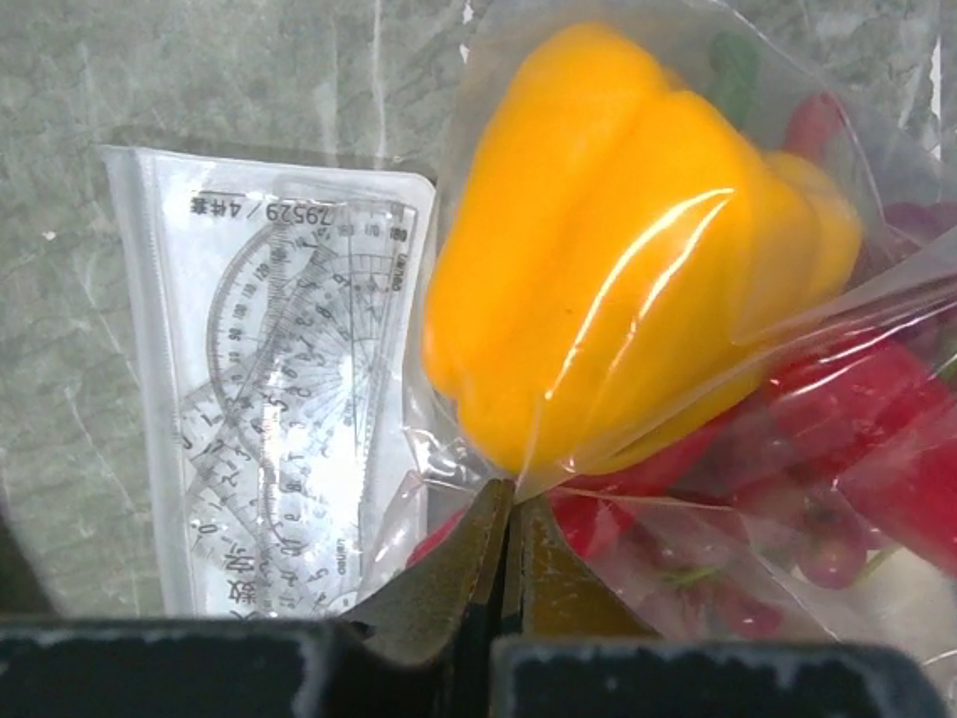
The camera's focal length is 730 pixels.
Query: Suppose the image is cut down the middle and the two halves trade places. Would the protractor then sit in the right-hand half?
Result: Yes
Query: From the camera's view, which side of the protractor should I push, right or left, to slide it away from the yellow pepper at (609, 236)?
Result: Right
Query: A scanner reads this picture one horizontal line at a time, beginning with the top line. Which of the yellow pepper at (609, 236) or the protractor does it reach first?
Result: The yellow pepper
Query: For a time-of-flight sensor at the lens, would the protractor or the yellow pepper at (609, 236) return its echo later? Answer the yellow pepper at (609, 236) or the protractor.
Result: The protractor
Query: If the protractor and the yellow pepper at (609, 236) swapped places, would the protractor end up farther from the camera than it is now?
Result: No
